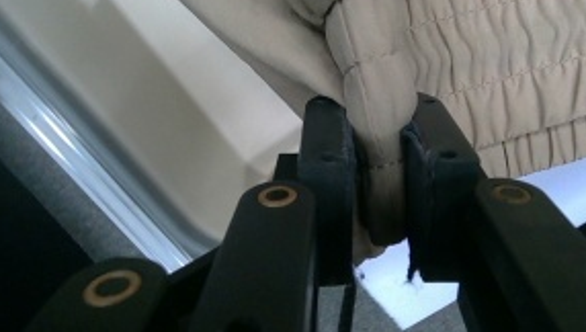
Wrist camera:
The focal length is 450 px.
> I want to know how far the gathered waistband located at (x=380, y=181) is from the camera. I need it in m. A rough figure will do.
The distance from the camera to the gathered waistband located at (x=380, y=181) comes out to 0.10 m.
> How far does the spot at (x=365, y=123) lie from the point of view of this shot, in m? A rough figure will do.
As far as I can tell, the spot at (x=365, y=123) is 0.10 m from the camera.
> For the spot at (x=382, y=144) and the spot at (x=238, y=277), whose distance to the camera is larger?
Between the spot at (x=382, y=144) and the spot at (x=238, y=277), the greater distance from the camera belongs to the spot at (x=382, y=144).
